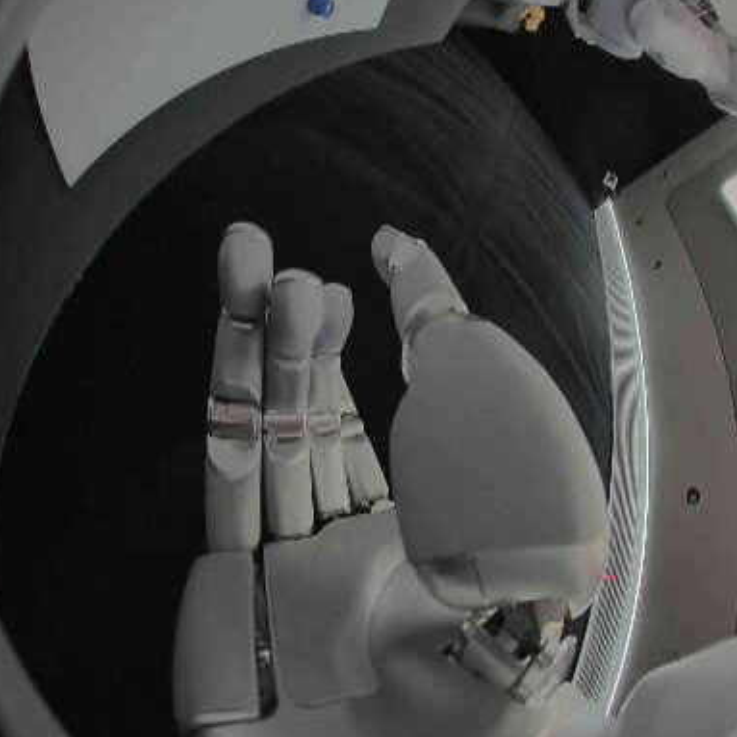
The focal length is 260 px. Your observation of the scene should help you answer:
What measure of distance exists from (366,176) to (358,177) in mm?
35

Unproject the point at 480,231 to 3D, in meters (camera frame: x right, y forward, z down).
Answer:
(0.484, 1.017, -0.484)

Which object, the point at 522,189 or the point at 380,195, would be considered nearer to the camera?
the point at 380,195

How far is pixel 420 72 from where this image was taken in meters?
1.069

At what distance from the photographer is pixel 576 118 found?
1.588m

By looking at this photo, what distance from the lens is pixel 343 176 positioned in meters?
0.758

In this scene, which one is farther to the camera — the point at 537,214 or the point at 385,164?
the point at 537,214

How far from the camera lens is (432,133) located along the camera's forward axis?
3.268ft

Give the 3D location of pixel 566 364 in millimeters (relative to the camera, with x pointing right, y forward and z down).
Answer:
(1110, 1199, -12)

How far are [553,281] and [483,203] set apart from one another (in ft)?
2.026

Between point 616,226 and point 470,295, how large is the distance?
263.1cm

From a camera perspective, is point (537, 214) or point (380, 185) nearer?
point (380, 185)

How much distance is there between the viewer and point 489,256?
102.0cm

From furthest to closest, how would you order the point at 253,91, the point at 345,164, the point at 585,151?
the point at 585,151 > the point at 345,164 > the point at 253,91

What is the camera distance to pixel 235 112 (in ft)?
0.651

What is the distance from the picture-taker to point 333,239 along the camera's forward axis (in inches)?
27.97

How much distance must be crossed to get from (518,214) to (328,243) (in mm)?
1144

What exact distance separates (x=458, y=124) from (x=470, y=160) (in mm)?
223

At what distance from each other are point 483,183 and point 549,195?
89.2 centimetres

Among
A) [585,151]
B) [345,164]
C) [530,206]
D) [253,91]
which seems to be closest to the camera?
[253,91]

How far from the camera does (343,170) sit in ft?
2.503

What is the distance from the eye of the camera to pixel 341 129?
2.581 feet

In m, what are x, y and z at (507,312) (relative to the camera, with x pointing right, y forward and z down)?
(0.594, 1.012, -0.193)
